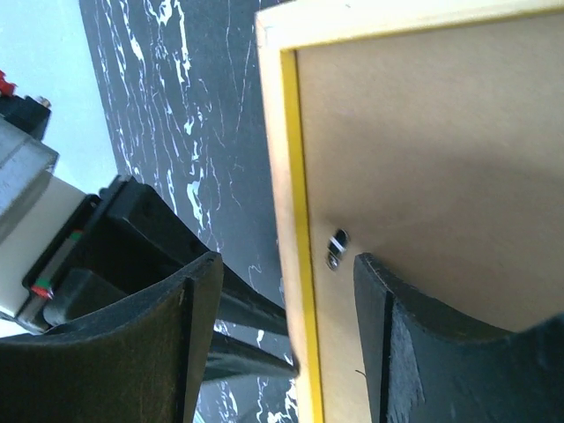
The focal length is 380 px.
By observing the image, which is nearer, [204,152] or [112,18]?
[204,152]

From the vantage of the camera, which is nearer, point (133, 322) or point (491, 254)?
point (133, 322)

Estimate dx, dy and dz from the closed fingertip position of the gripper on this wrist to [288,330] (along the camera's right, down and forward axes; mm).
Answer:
(2, 45, 57)

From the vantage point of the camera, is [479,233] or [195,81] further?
[195,81]

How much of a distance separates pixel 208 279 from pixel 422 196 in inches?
2.99

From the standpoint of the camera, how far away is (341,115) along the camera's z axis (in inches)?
5.70

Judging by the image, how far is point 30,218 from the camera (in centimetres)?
16.1

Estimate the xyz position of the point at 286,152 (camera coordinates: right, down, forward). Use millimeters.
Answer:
(2, -26, 167)

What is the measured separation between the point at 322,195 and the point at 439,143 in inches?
2.41

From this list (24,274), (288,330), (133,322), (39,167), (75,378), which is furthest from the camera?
(288,330)

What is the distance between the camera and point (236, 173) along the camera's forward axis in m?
0.24

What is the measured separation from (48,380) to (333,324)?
14.8cm

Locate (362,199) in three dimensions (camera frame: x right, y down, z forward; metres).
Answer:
(0.032, -0.005, 0.148)

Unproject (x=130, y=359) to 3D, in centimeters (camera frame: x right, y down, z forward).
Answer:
(-2.7, 2.7, 7.0)

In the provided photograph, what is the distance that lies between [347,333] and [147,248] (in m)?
0.10

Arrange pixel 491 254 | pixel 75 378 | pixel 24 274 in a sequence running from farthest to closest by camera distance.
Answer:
pixel 24 274 > pixel 491 254 > pixel 75 378

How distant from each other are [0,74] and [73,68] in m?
0.41

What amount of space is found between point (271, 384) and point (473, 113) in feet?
0.84

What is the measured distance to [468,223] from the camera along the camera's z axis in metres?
0.11

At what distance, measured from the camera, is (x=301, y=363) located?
0.662 ft

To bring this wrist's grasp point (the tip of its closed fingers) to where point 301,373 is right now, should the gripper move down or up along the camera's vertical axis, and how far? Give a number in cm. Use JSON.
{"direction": "down", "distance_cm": 6.9}

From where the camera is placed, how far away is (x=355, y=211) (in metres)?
0.15

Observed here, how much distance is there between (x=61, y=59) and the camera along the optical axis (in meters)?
0.49

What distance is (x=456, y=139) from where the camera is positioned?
0.364 ft

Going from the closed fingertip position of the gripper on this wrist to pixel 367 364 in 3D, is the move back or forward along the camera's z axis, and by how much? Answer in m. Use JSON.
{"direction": "back", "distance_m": 0.033}

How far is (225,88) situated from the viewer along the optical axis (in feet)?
0.74

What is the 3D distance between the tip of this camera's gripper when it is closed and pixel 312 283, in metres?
0.05
